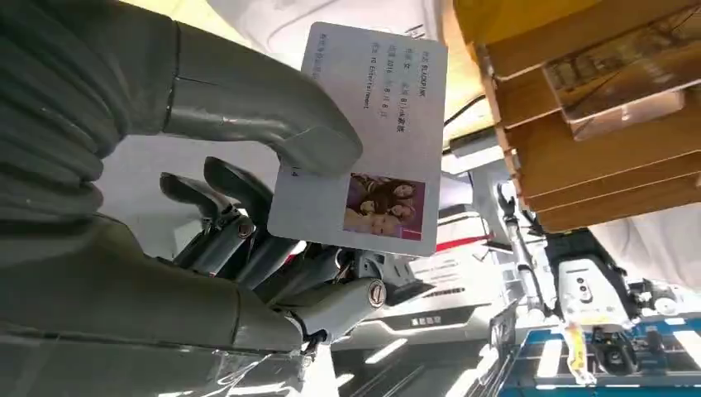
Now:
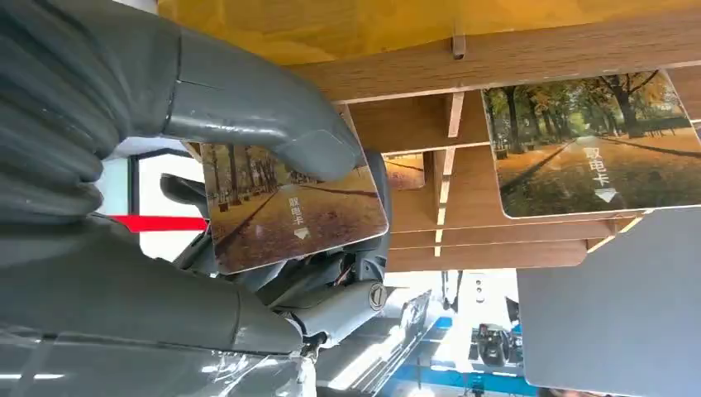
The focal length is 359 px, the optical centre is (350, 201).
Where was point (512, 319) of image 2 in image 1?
[631, 317]
